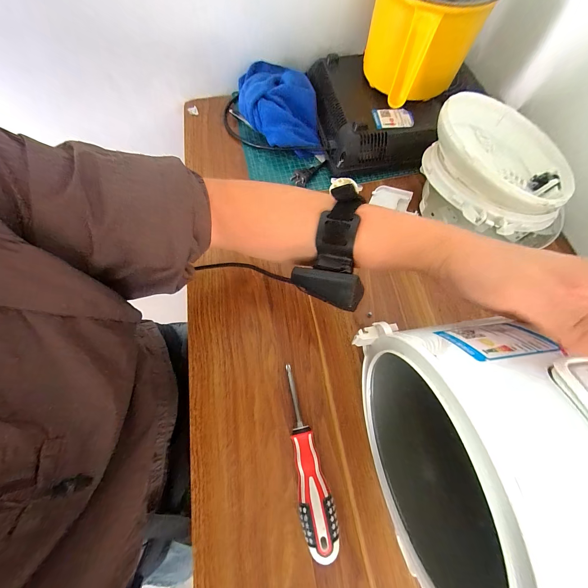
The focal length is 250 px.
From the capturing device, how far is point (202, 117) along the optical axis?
21.32 inches

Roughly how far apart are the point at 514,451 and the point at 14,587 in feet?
0.960

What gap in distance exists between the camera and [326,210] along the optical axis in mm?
233

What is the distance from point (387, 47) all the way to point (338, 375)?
1.779ft

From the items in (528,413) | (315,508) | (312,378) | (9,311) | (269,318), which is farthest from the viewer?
(269,318)

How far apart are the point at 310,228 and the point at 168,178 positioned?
0.137 meters

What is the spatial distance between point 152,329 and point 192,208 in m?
0.302

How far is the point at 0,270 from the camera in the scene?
0.490ft

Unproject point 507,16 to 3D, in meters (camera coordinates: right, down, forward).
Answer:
(0.363, -0.472, 0.433)

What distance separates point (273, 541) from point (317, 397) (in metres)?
0.149

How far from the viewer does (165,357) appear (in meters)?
0.409

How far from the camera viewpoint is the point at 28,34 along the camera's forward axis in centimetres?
49.2

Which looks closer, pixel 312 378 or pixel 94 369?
pixel 94 369

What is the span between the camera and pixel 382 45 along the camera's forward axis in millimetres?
428

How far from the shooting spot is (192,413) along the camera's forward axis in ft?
1.026

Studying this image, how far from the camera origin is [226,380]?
1.064 feet

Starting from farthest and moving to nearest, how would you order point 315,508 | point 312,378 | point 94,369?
1. point 312,378
2. point 315,508
3. point 94,369

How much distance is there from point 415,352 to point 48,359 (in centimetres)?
26.1

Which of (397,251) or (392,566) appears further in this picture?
(392,566)

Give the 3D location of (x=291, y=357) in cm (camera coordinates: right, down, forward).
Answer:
(-0.4, 8.4, 33.7)

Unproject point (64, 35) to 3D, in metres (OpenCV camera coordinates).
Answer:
(-0.449, -0.506, 0.498)

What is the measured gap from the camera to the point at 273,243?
0.831 ft
